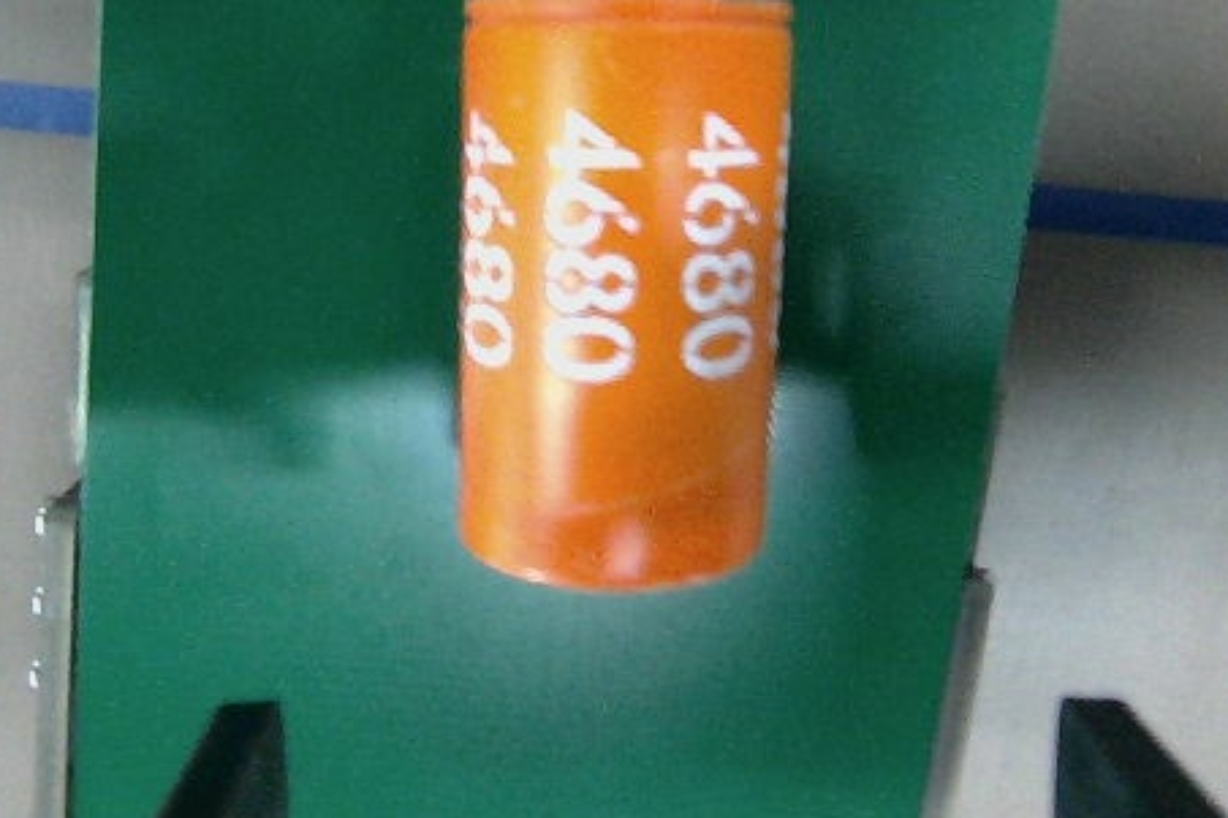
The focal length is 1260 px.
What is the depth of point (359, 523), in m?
0.209
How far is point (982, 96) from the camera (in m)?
0.200
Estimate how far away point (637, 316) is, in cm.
16.4
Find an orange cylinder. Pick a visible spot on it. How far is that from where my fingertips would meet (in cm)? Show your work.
Where the fingertips would meet: pixel (674, 717), depth ≈ 16.0 cm
Orange cylinder: pixel (620, 110), depth ≈ 15.9 cm
Forward = object depth - fingertip depth = 15.9 - 16.0 = -0.1 cm
Right of the fingertips ≈ -0.7 cm
Down from the fingertips ≈ -7.7 cm
Straight-line distance = sqrt(forward^2 + right^2 + down^2) = sqrt((-0.1)^2 + (-0.7)^2 + (-7.7)^2) = 7.7 cm
